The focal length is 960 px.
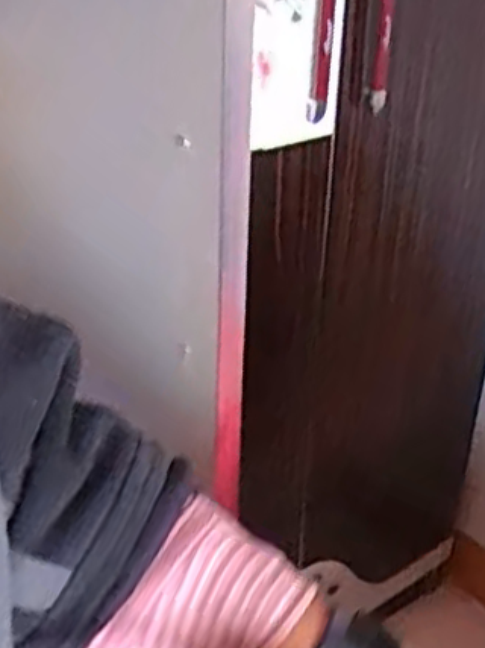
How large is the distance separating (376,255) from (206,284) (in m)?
0.54

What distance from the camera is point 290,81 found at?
2.985 feet

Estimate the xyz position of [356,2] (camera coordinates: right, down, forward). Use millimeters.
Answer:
(103, -288, 856)

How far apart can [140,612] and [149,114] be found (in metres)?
0.29

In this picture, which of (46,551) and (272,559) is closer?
(46,551)

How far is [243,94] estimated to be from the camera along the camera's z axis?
0.45m

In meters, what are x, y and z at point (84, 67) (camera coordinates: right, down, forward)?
(-0.094, -0.152, 0.572)

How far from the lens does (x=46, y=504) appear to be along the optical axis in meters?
0.30

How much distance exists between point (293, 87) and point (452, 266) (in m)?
0.46

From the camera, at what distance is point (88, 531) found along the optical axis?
1.033 feet

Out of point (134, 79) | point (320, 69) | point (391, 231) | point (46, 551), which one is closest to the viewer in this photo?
point (46, 551)

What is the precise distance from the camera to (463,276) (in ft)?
4.22

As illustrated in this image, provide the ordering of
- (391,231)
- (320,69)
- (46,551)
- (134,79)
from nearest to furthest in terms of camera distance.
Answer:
1. (46,551)
2. (134,79)
3. (320,69)
4. (391,231)

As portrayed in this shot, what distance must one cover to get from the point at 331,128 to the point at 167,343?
434 millimetres

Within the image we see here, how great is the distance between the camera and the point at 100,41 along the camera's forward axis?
1.807 feet

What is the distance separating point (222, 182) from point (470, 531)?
112.1 centimetres

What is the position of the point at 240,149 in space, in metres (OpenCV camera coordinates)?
(-0.001, -0.085, 0.466)

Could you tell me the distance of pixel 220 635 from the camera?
12.90 inches

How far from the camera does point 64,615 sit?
0.30 metres

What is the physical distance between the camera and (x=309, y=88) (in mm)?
901

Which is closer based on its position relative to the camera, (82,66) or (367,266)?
(82,66)

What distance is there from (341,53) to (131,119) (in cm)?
40.3

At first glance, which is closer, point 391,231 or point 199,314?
point 199,314
